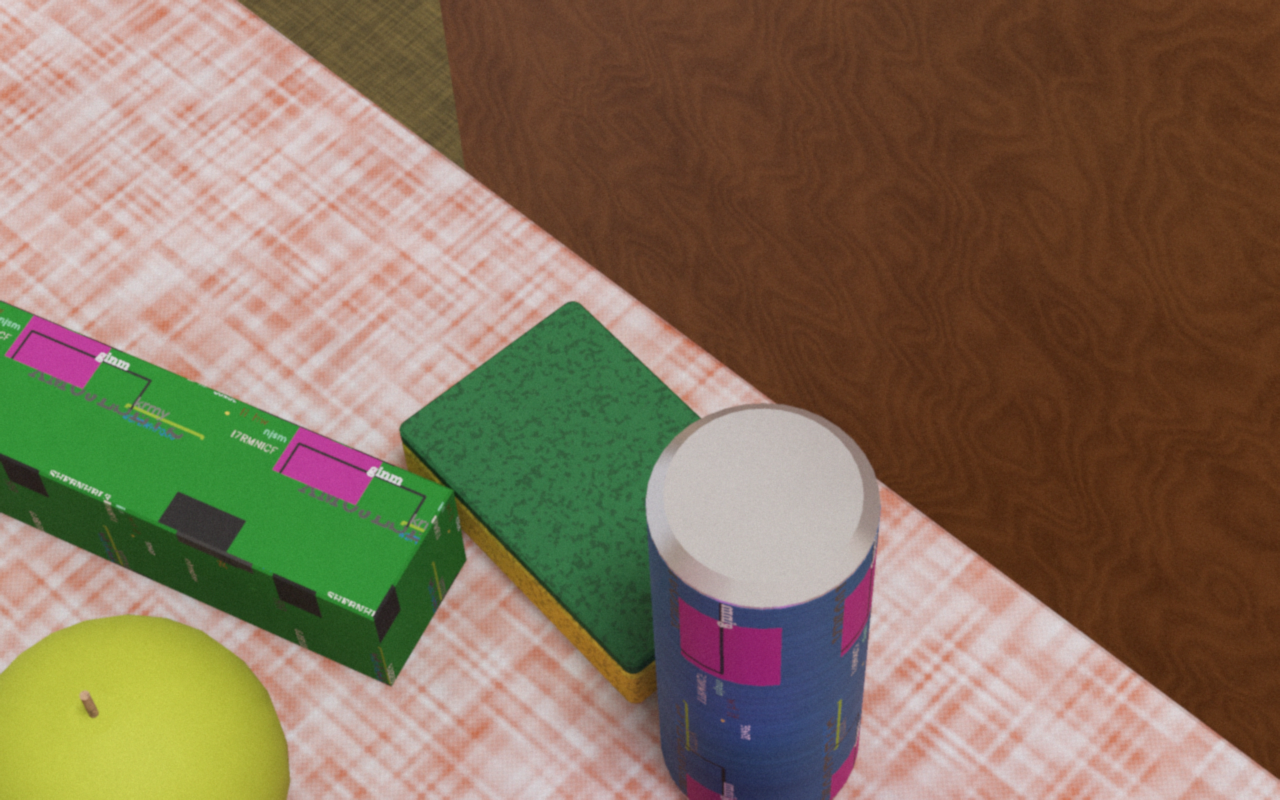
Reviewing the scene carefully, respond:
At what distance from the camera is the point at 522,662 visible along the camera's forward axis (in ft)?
2.31

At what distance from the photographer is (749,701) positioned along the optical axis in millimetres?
608

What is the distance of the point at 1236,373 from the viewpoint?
32.65 inches

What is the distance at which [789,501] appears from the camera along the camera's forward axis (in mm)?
576

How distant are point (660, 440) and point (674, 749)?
0.09 metres

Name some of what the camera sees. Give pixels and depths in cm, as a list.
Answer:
- sponge (561,480): 70.6 cm

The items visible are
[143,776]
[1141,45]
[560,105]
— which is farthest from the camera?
[560,105]

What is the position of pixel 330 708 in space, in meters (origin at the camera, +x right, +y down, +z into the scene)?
(-0.084, 0.084, 0.700)

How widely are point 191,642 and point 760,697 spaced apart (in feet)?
0.48

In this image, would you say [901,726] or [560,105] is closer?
[901,726]

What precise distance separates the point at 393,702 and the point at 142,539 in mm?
81

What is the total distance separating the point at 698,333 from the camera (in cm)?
110.3

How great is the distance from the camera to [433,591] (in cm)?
70.5

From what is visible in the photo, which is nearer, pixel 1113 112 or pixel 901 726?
pixel 901 726

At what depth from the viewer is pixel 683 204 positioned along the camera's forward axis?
40.58 inches

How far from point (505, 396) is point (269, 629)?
92 mm

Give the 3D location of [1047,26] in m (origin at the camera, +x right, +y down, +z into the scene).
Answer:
(0.123, -0.113, 0.777)

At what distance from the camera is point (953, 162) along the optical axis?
2.841ft
